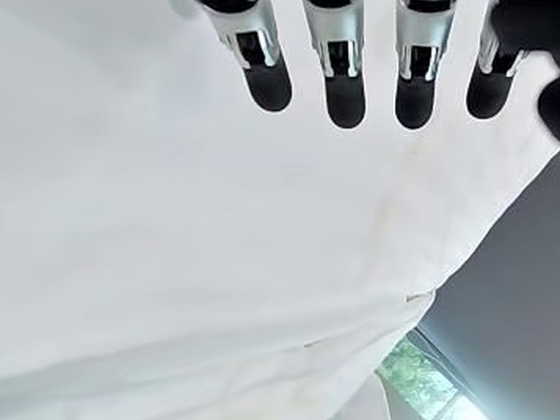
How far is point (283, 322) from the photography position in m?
0.456

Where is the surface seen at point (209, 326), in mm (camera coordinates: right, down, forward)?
(-49, 85, 376)

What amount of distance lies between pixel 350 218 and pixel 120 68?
24.1 centimetres

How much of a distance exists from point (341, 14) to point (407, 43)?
28mm

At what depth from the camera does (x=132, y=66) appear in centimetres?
20.0

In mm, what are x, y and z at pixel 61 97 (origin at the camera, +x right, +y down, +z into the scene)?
(-76, -40, 195)

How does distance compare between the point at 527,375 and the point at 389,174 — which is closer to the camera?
the point at 389,174

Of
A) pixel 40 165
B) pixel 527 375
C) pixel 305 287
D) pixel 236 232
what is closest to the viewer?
pixel 40 165

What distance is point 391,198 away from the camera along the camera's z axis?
420mm

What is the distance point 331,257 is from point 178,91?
0.801ft

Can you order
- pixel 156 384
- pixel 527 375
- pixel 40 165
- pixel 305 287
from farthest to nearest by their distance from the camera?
1. pixel 527 375
2. pixel 305 287
3. pixel 156 384
4. pixel 40 165

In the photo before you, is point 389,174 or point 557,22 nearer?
point 557,22

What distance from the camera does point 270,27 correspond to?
5.36 inches

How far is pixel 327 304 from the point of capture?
1.640 ft

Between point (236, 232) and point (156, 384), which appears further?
point (156, 384)

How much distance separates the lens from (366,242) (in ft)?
1.482

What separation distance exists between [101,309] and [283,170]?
4.84 inches

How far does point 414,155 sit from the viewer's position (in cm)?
39.5

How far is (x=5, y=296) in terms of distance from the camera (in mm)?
244

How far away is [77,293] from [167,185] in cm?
7.2

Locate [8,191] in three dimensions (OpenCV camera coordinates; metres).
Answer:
(-0.100, -0.007, 0.210)

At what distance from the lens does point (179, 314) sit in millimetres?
339

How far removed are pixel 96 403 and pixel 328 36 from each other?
0.302 metres
